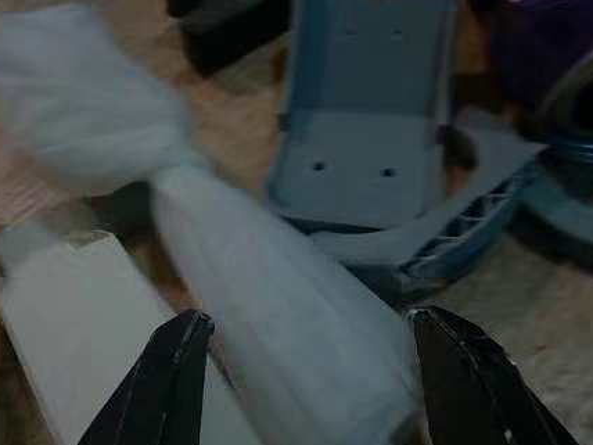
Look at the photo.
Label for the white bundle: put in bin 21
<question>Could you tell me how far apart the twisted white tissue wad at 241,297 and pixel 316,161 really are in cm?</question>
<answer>5.7 centimetres</answer>
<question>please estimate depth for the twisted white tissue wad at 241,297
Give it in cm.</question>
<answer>10.6 centimetres</answer>
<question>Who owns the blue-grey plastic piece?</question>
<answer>Can't tell from the photo</answer>
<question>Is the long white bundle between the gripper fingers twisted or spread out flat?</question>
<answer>Twisted</answer>
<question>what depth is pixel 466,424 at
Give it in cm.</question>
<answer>8.2 centimetres</answer>
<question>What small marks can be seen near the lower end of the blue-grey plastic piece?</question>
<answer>Two small dark holes</answer>
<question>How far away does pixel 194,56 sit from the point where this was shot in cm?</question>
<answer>17.6 centimetres</answer>
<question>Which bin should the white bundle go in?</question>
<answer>Bin 21</answer>
